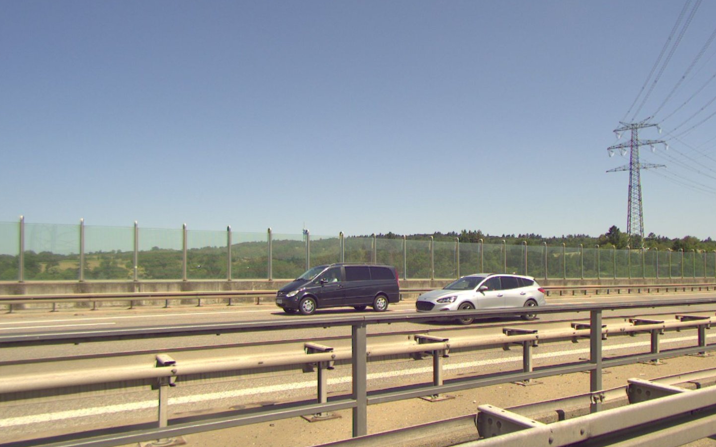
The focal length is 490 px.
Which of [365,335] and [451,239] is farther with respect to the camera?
[451,239]

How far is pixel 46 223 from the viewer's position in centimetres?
1996

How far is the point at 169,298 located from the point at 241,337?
12631 millimetres

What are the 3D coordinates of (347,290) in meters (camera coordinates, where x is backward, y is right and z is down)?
(-19.14, -0.41, 2.55)

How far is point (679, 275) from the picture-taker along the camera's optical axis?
4228 centimetres

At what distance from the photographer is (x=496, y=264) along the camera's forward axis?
3185 centimetres

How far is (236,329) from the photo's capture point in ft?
39.7

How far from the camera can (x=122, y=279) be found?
68.7 feet

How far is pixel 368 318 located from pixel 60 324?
330 inches

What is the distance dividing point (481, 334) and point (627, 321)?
2.97m

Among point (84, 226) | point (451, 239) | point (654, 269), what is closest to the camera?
point (84, 226)

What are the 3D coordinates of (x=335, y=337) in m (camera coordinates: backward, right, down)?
(-10.42, -0.48, 2.36)

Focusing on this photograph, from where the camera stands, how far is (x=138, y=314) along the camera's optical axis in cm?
1677

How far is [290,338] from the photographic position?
1024cm

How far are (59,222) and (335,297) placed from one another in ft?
38.1

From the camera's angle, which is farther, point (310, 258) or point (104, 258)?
point (310, 258)

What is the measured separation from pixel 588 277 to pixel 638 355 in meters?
31.8

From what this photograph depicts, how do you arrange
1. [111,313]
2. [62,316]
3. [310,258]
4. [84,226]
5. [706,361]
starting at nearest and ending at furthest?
[706,361] → [62,316] → [111,313] → [84,226] → [310,258]

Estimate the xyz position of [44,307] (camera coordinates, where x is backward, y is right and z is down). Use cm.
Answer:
(-1856, -1173, 305)

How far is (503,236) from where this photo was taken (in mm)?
32036

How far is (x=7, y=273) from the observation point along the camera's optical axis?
62.9ft

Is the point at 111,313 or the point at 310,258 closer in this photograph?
the point at 111,313

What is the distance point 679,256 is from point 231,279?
40.0 m
